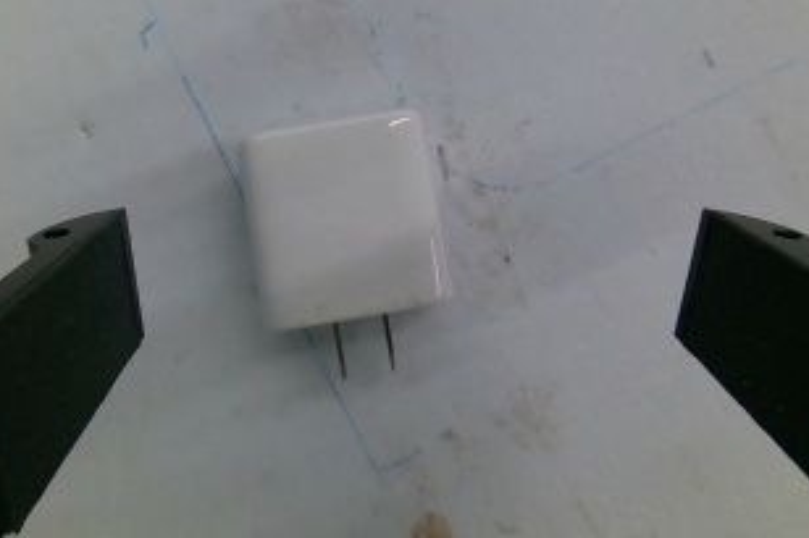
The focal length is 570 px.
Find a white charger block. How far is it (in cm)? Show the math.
Location: (340, 192)
Endpoints: (327, 125), (359, 317)
Size in the image = √((359 − 327)² + (317 − 125)²) = 195 px
Real size ≈ 4.9 cm
Distance = focal length × real size ÷ size in the image = 570 × 4.9 ÷ 195 = 14.3 cm
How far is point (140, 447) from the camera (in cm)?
15.8
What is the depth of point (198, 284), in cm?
16.3
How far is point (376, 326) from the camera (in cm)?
16.3
